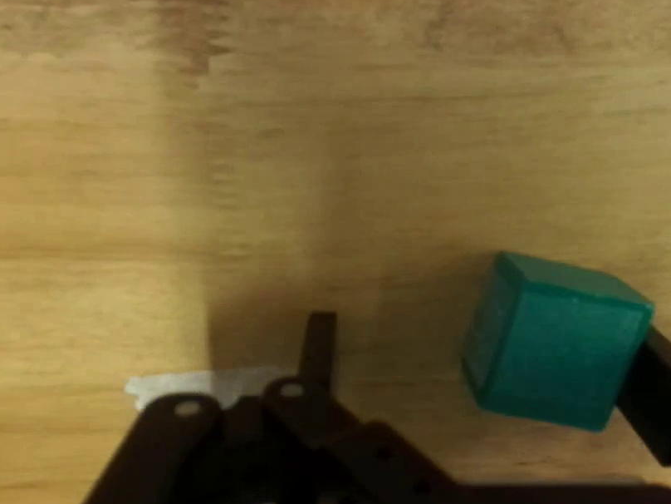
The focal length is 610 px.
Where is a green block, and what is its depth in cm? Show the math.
Position in the image: (559, 330)
Edges: (472, 323), (630, 362)
Apparent span = √((630 − 472)² + (362 − 323)²) = 163 px
Actual span ≈ 3.9 cm
Distance from the camera = focal length × actual span / apparent span = 610 × 3.9 / 163 = 14.6 cm
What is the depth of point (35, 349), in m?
0.162
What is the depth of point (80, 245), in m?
0.154
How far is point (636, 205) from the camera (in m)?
0.157
